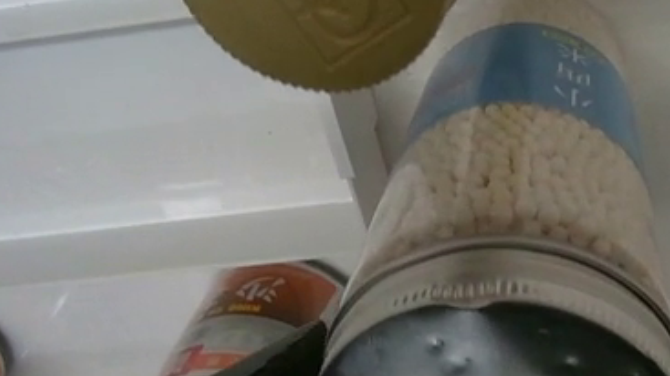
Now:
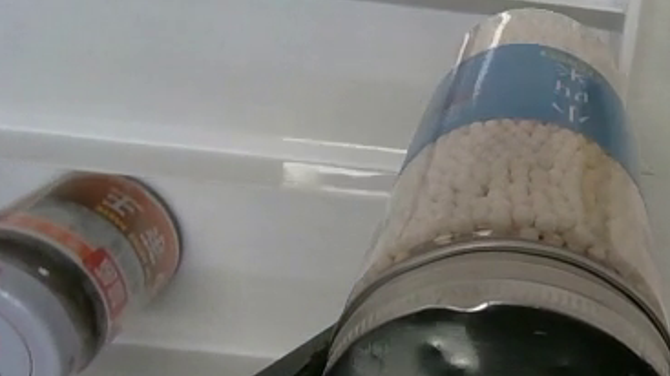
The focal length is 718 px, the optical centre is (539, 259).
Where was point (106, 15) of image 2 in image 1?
out of view
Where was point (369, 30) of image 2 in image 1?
[63, 82]
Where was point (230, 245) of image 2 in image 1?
[53, 330]
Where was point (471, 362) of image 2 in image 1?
moved
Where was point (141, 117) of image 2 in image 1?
out of view
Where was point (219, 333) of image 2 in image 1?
out of view
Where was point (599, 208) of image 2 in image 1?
moved
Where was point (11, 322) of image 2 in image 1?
out of view
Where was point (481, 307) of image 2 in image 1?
moved
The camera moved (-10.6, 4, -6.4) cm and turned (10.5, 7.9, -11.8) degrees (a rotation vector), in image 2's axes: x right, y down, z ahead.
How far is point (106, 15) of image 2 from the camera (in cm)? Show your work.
Match in image 1: out of view, so can't triangulate
Depth by eye ≈ 27.4 cm
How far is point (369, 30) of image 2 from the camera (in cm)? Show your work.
Match in image 1: (63, 82)
Lens distortion: too large to triangulate
Depth by eye ≈ 27.8 cm
